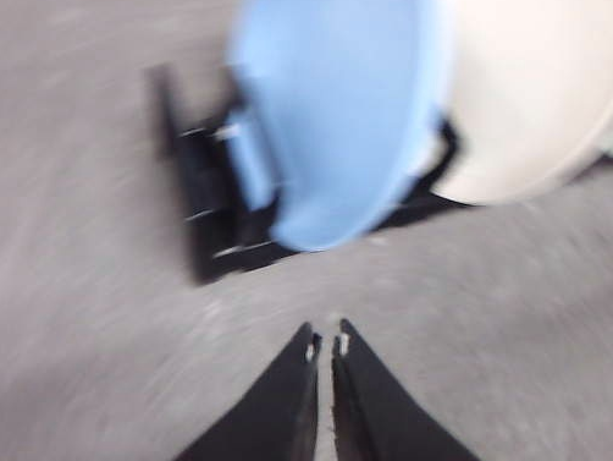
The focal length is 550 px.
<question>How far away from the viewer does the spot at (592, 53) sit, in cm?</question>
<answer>32.7 centimeters.</answer>
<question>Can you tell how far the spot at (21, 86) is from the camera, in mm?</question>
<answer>437 millimeters.</answer>
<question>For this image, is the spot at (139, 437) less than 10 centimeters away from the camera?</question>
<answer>No.</answer>
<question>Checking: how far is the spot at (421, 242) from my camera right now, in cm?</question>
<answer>39.8 centimeters.</answer>
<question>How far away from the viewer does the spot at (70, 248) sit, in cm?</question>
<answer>36.8 centimeters.</answer>
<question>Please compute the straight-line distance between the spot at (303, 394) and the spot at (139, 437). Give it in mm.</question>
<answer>252 millimeters.</answer>
